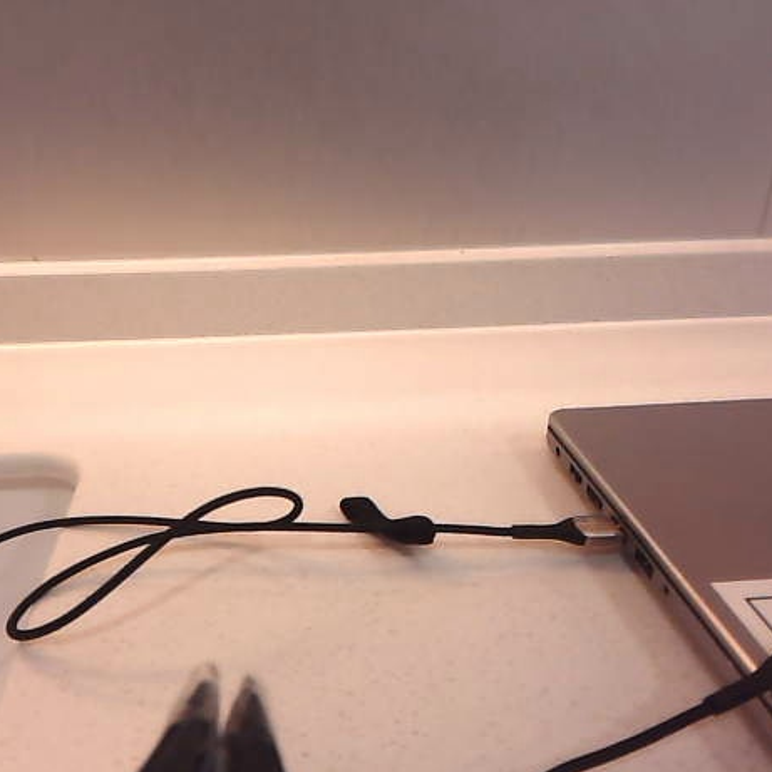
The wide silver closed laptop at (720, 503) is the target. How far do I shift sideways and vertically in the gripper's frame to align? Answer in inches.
6.7 to the right, 3.8 down
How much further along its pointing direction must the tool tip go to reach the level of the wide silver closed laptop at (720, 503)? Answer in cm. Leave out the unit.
17.6
